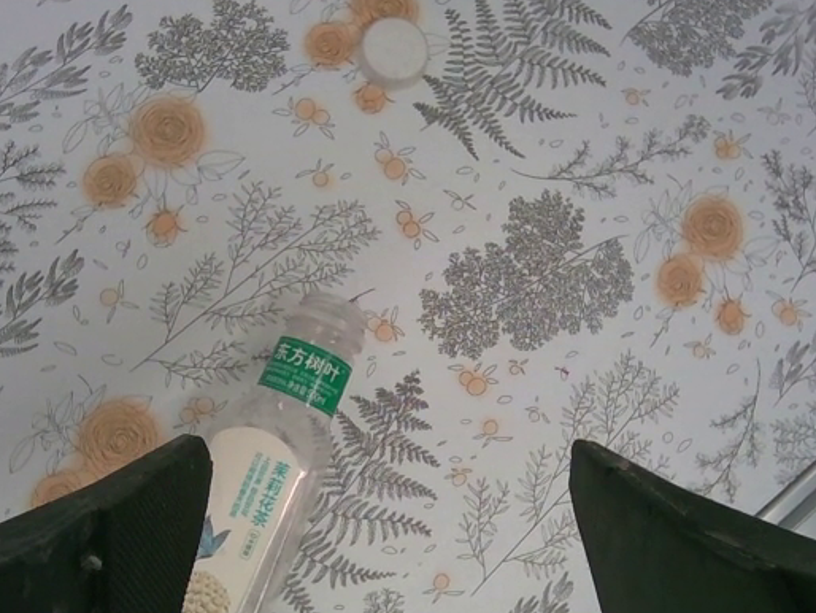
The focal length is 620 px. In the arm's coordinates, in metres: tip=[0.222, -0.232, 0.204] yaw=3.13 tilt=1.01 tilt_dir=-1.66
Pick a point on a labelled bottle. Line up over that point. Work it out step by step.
Labelled bottle: pixel (261, 513)
Going straight down, the gripper lands at: (345, 453)
Offset right in the image ≈ -0.040 m
Offset up in the image ≈ -0.026 m
Image right, in the arm's axes = (cos(yaw), sin(yaw)) = (cos(3.13), sin(3.13)) = (-1.000, 0.012)
Image up, in the arm's axes = (-sin(yaw), cos(yaw)) = (-0.012, -1.000)
Move = offset right × image right + offset up × image up = -0.040 × (-1.000, 0.012) + (-0.026) × (-0.012, -1.000) = (0.040, 0.026) m
Goal = tip + move = (0.222, -0.232) + (0.040, 0.026) = (0.262, -0.206) m
Length of the move = √(0.040² + 0.026²) = 0.048 m
Lined up before moving (within 0.02 m)? 0.048 ≥ 0.02, so no
